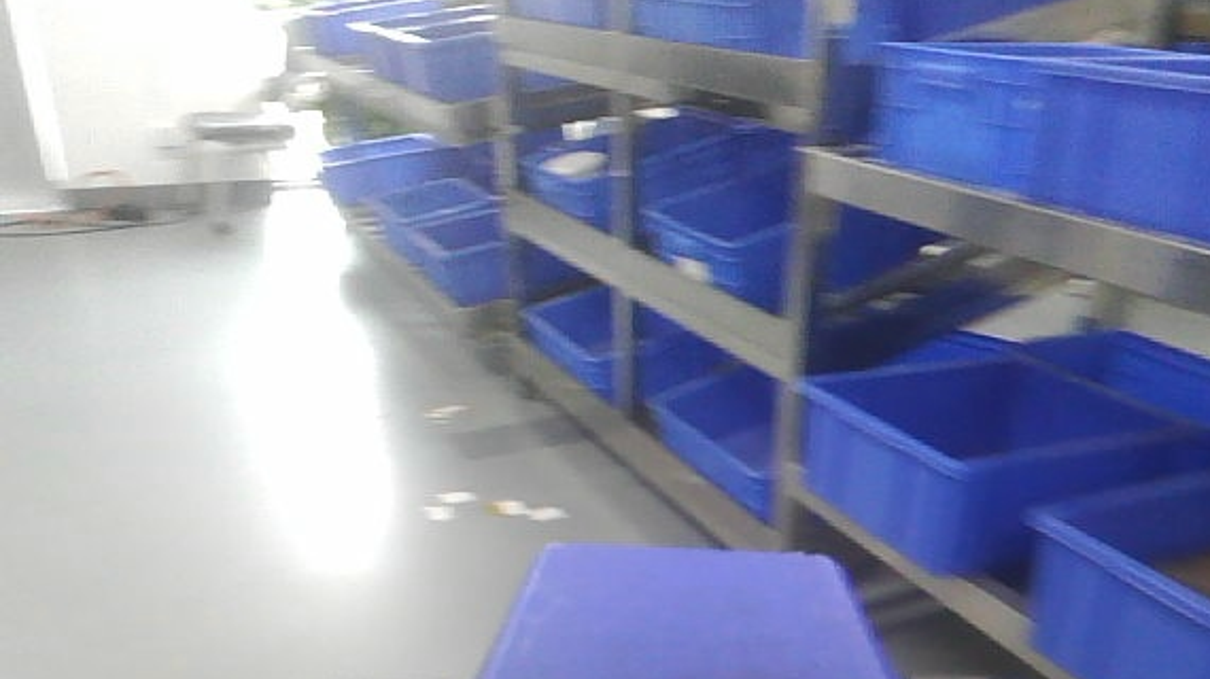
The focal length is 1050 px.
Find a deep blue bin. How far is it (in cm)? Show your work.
Position in the image: (922, 469)
Edge pixels: (806, 483), (1188, 443)
Size in pixels = √((1188 − 806)² + (483 − 443)²) = 384 px
Physical size ≈ 54.6 cm
Depth = focal length × physical size ÷ size in pixels = 1050 × 54.6 ÷ 384 = 149.3 cm
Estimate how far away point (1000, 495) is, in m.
1.405
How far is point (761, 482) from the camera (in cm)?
188.9
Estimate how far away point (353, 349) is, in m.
3.331
